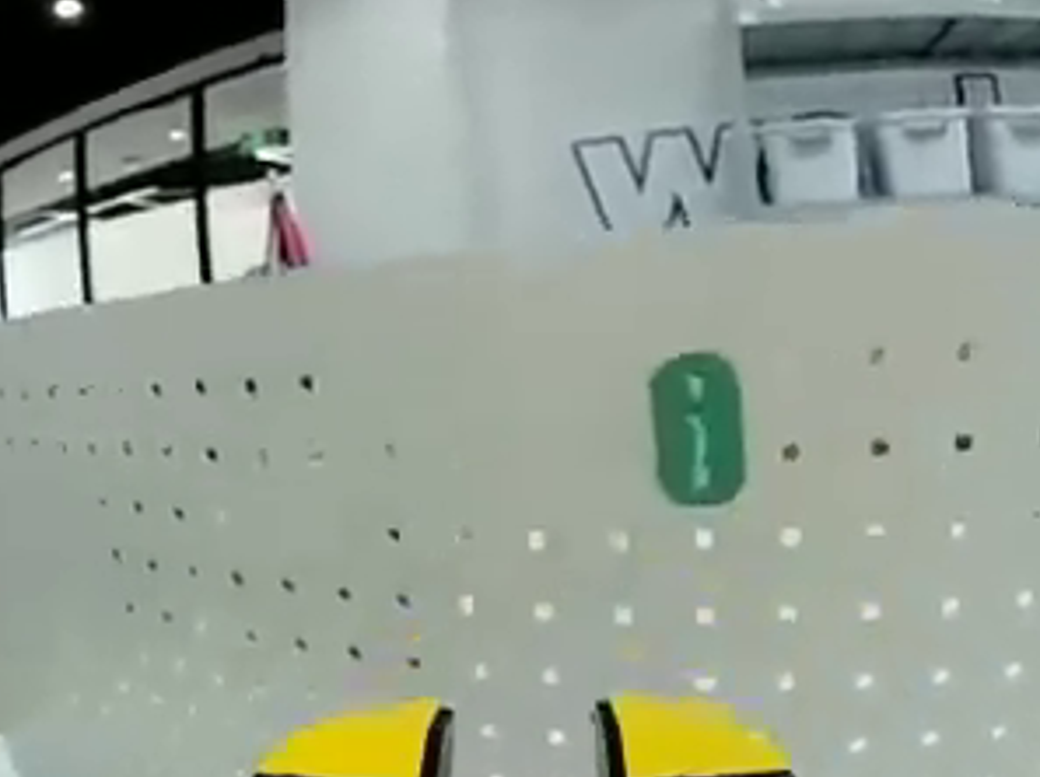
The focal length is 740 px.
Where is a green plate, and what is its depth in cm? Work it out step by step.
Position in the image: (695, 432)
Opposite edges: (692, 351), (701, 505)
Apparent size = √((701 - 692)² + (505 - 351)²) = 154 px
Real size ≈ 4.5 cm
Distance = focal length × real size / apparent size = 740 × 4.5 / 154 = 21.6 cm
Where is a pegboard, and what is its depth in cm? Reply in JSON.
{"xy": [793, 614], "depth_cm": 20.5}
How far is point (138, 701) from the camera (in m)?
0.31
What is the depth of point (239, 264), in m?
3.66
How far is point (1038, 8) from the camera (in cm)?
164.5
